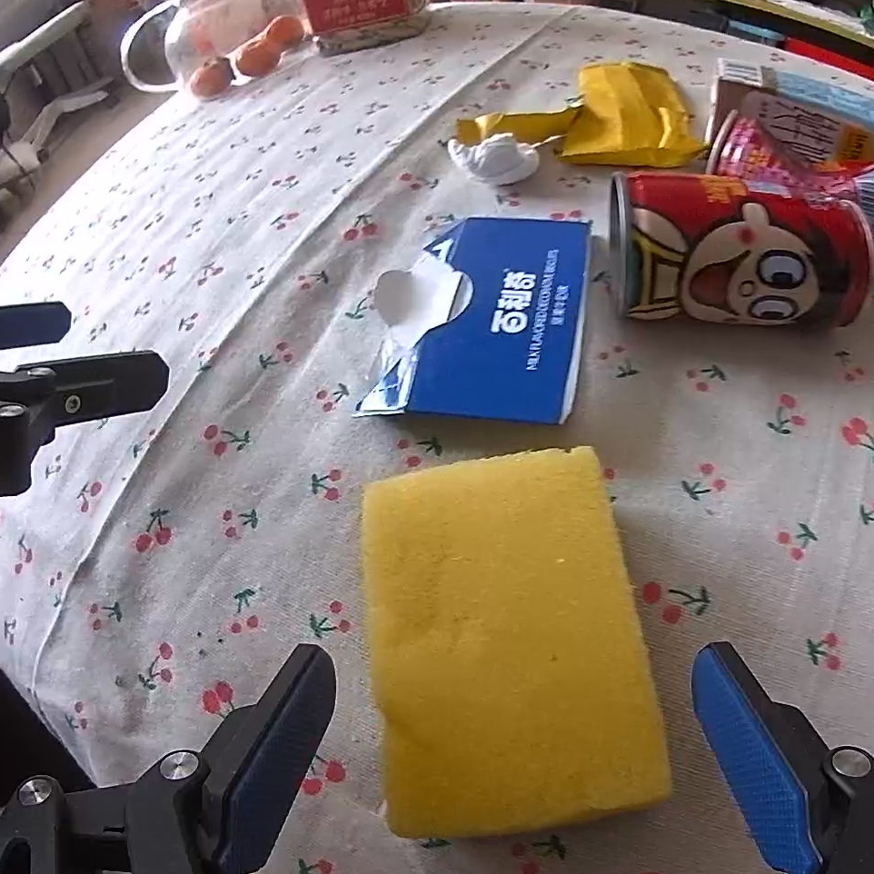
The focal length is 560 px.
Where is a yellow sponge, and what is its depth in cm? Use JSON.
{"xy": [509, 653], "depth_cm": 11.4}
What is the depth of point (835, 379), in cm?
17.1
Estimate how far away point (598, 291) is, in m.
0.193
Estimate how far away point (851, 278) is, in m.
0.143
